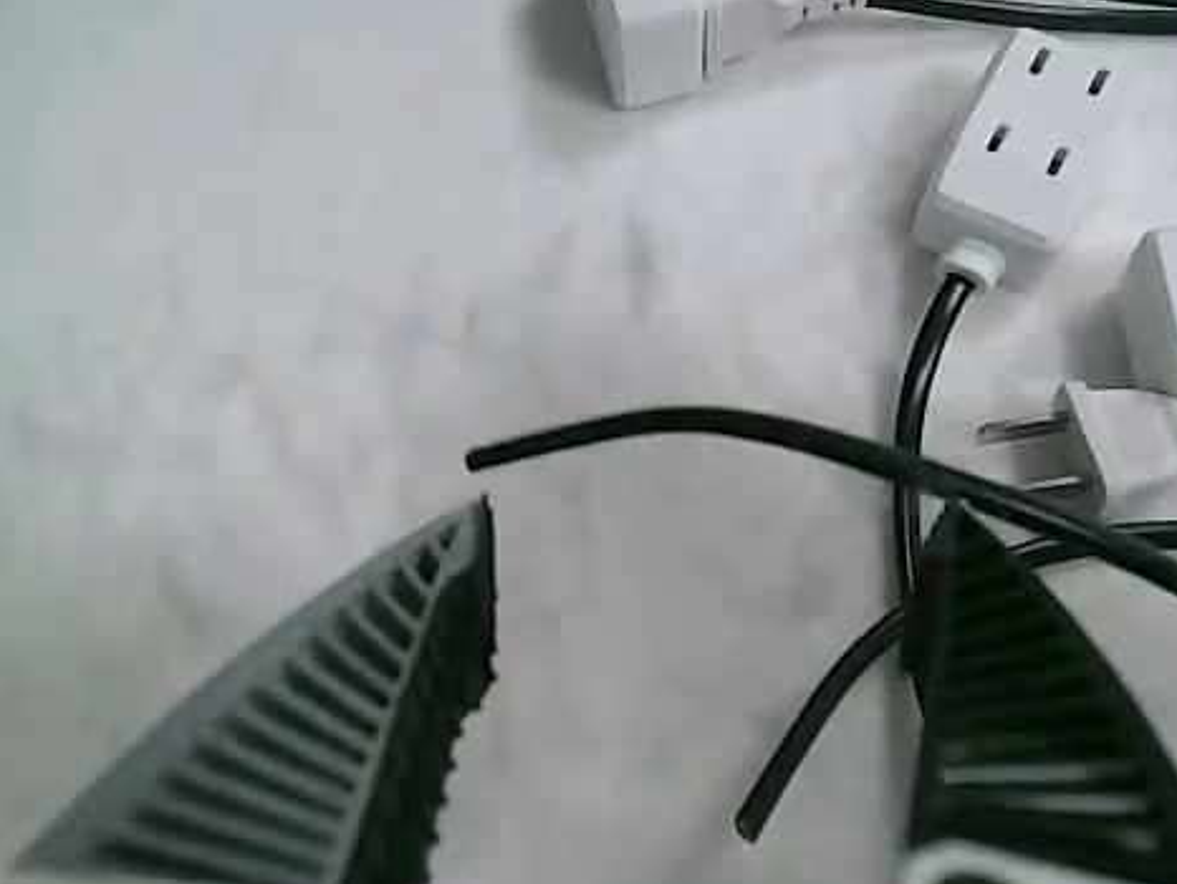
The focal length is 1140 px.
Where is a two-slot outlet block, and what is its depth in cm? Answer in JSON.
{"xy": [1029, 145], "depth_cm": 22.2}
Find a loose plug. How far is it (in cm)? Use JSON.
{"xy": [1140, 445], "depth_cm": 19.8}
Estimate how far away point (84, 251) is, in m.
0.26
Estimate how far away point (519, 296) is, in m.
0.24
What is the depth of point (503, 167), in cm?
25.8
